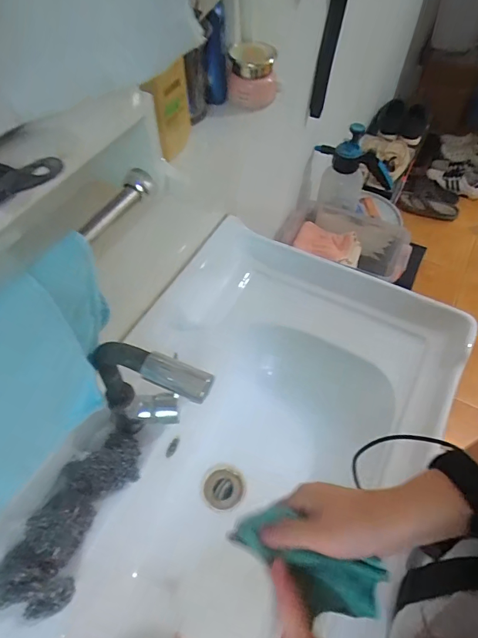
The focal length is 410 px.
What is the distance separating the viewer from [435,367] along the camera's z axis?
0.64 meters

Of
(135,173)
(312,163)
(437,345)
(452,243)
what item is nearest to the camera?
(135,173)

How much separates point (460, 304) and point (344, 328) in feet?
3.59

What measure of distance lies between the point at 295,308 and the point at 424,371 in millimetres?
237

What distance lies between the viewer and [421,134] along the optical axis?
1.44m

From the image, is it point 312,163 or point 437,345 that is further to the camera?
point 312,163

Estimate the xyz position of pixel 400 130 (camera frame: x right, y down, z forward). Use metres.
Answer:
(0.577, -0.671, 1.446)

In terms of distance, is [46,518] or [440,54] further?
[440,54]

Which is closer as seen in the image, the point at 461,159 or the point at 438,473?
the point at 438,473

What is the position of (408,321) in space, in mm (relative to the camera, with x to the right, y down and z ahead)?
(282, 3, 675)

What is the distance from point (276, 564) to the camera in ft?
1.01

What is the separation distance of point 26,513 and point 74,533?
0.237 feet

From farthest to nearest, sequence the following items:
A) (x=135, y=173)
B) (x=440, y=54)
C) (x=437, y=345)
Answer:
(x=440, y=54)
(x=437, y=345)
(x=135, y=173)

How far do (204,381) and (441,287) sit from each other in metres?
1.47

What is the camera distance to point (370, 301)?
700 millimetres

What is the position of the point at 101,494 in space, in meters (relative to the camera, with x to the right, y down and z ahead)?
(-0.181, 0.231, 0.534)

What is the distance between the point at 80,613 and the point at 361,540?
38.8 centimetres

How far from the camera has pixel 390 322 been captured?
68.6 centimetres

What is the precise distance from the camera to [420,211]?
1714 millimetres

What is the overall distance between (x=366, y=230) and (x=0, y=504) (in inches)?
40.49

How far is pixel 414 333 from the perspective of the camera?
0.67 m

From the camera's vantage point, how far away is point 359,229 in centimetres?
110.6

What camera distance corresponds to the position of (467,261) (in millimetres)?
1536
